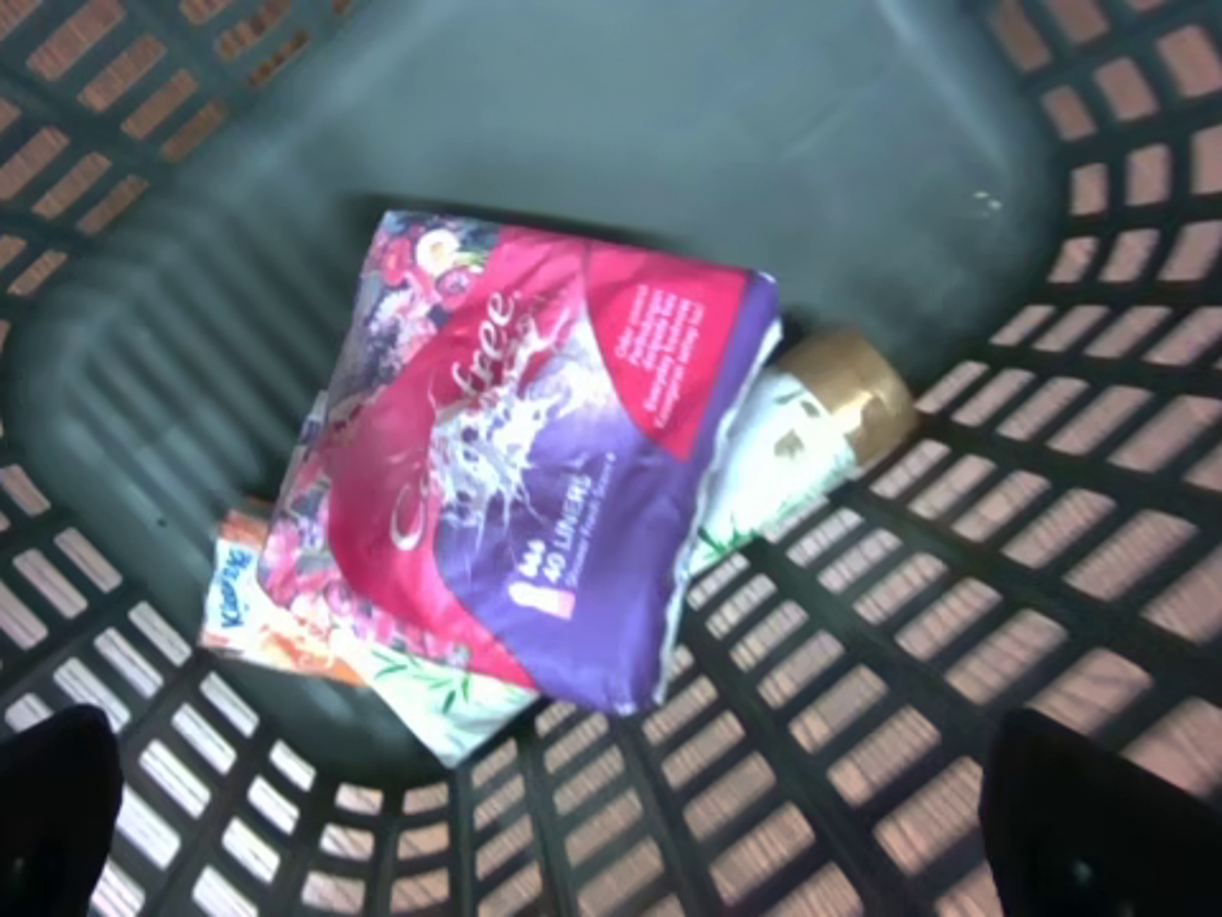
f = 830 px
Judging by the image, how wide do you think the magenta-and-purple packet is?
Answer: Approximately 11.5 centimeters.
